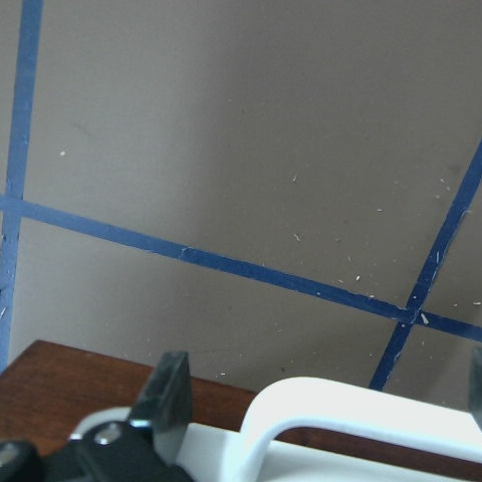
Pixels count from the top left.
pre-approach TCP alignment for the white handle at [293, 402] = Left: 12 mm and down: 14 mm
camera-to-white handle at [293, 402] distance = 155 mm
